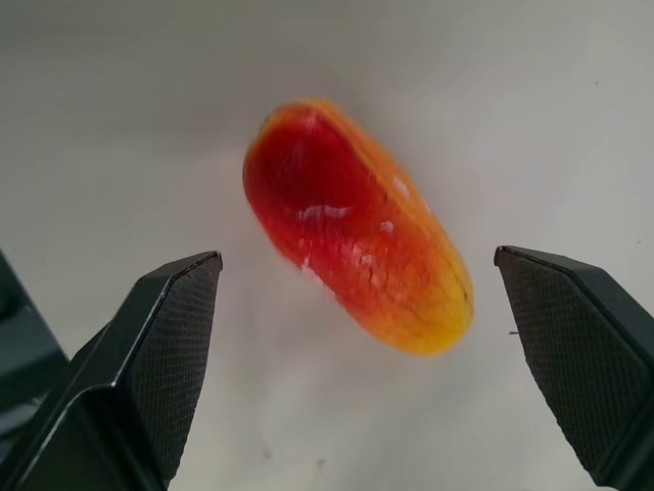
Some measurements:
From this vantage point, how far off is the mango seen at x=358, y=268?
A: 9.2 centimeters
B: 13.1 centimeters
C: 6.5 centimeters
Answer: B
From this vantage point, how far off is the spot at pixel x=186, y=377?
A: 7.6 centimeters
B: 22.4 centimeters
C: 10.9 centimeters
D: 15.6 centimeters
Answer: A
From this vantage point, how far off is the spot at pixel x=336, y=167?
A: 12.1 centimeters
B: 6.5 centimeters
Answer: A
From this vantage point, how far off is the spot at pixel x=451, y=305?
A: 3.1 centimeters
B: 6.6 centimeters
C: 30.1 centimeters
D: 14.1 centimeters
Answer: D
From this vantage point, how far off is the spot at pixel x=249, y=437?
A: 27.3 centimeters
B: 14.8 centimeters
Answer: B
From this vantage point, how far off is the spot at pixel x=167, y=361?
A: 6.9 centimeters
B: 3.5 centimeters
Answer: A
